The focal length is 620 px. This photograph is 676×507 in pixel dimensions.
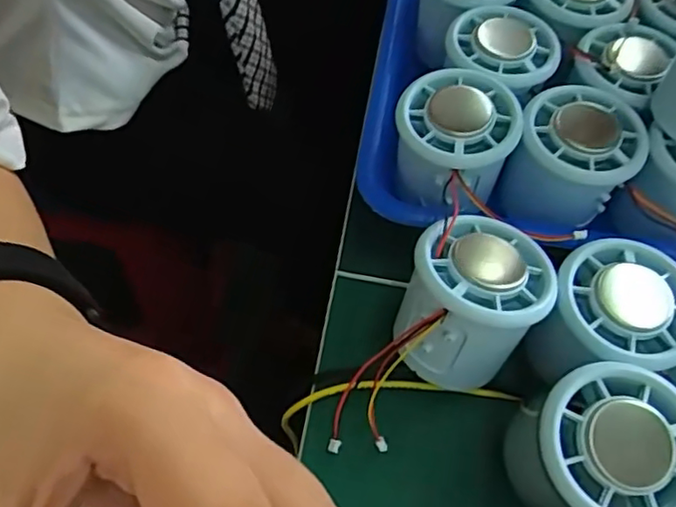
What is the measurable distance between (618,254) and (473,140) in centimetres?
7.8

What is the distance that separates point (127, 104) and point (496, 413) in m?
0.404

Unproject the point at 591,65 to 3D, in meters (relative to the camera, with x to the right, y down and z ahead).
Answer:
(0.124, -0.092, 0.307)

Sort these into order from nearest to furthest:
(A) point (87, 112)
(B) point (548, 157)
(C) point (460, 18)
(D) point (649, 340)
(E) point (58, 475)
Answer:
(E) point (58, 475), (D) point (649, 340), (B) point (548, 157), (C) point (460, 18), (A) point (87, 112)

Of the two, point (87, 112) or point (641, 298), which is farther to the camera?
point (87, 112)

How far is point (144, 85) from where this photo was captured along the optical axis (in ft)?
1.797

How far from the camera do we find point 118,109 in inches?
20.31

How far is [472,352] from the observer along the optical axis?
251mm

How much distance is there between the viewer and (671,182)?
0.280m

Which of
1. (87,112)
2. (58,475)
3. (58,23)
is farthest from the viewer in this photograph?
(87,112)

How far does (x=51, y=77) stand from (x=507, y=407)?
0.409 metres

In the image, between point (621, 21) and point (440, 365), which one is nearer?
point (440, 365)

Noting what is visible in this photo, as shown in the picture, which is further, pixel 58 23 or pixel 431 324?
pixel 58 23

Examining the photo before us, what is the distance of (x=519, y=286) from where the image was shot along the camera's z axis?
0.795ft

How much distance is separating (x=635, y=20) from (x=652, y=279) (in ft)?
0.475

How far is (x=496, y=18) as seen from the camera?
0.319m

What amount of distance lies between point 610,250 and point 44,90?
43.0 centimetres

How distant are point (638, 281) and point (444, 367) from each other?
85 millimetres

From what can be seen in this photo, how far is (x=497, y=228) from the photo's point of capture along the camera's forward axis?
0.263 m

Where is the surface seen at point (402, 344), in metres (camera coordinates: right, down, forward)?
(0.026, 0.037, 0.255)

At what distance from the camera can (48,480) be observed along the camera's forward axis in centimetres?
12.6

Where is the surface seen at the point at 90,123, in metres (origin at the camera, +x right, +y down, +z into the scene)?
(-0.203, -0.107, 0.505)

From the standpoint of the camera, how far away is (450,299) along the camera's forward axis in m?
0.236
